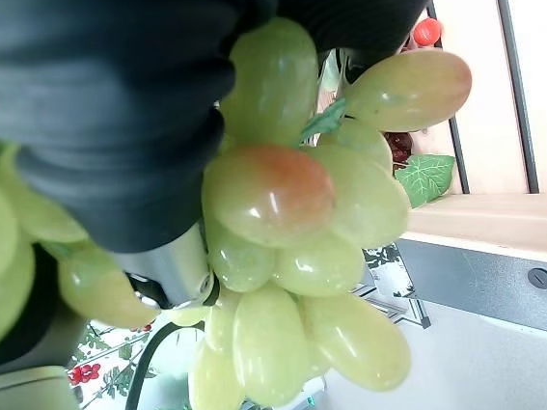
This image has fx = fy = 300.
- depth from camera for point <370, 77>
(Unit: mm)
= 102
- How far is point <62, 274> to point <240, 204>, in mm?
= 59
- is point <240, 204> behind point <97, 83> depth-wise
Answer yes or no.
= yes
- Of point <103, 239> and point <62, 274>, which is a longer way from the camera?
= point <62, 274>
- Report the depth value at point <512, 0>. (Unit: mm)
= 249
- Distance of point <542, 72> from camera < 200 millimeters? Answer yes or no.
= no
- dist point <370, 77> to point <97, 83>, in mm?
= 85
